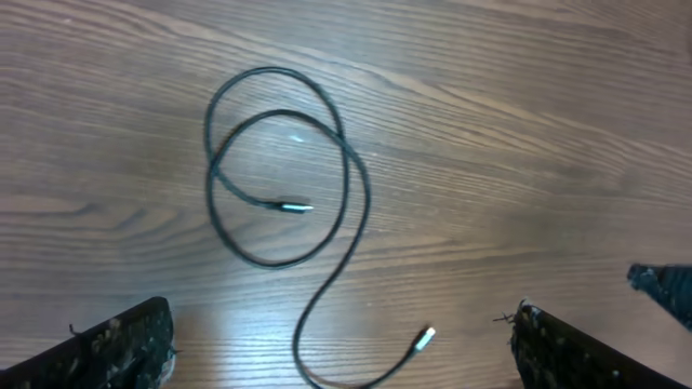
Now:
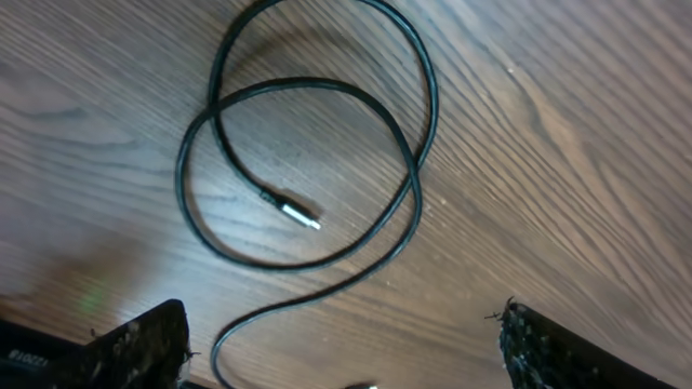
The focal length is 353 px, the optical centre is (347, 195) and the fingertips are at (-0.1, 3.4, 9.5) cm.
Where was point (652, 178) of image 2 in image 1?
[473, 79]
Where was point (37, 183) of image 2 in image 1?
[128, 276]
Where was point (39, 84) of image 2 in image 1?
[114, 206]
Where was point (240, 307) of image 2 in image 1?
[296, 308]
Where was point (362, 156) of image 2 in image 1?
[310, 151]
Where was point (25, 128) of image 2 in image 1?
[114, 239]
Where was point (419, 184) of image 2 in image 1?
[353, 151]
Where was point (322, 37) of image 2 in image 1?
[254, 99]
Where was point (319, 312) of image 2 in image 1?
[350, 281]
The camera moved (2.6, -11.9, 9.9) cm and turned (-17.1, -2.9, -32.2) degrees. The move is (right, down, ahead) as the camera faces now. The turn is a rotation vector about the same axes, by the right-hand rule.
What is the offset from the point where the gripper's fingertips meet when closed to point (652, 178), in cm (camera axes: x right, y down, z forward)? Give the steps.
Match in image 1: (473, 79)
Lens distortion: small
With the camera's turn undone = (473, 79) rotated by (17.1, 2.9, 32.2) degrees = (590, 58)
Disparity in y = 58 − 178 = -120 px
Pixels from centre = 58 − 195 = -137 px
Depth = (focal length × move down − pixels from centre × move ahead) ÷ disparity = (353 × (-11.9) − (-137) × 9.9) ÷ (-120) = (-4200.7 − (-1356.3)) ÷ (-120) = -2844.4 ÷ (-120) = 23.7 cm
Right of the camera ≈ 20.8 cm
Down from the camera ≈ -1.1 cm
From the fingertips = (right, down, depth) − fingertips = (20.8, -1.1, 23.7) − (-0.1, 3.4, 9.5) = (20.9, -4.5, 14.2) cm
Would the fingertips close on that exact spot? no
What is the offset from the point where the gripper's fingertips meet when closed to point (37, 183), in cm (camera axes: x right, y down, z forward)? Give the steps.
Match in image 1: (128, 276)
Lens distortion: small
With the camera's turn undone = (128, 276) rotated by (17.1, 2.9, 32.2) degrees = (165, 50)
Disparity in y = 50 − 183 = -133 px
Pixels from centre = 50 − 195 = -145 px
Depth = (focal length × move down − pixels from centre × move ahead) ÷ disparity = (353 × (-11.9) − (-145) × 9.9) ÷ (-133) = (-4200.7 − (-1435.5)) ÷ (-133) = -2765.2 ÷ (-133) = 20.8 cm
Right of the camera ≈ -18.5 cm
Down from the camera ≈ -0.7 cm
From the fingertips = (right, down, depth) − fingertips = (-18.5, -0.7, 20.8) − (-0.1, 3.4, 9.5) = (-18.4, -4.1, 11.3) cm
Would the fingertips close on that exact spot? no
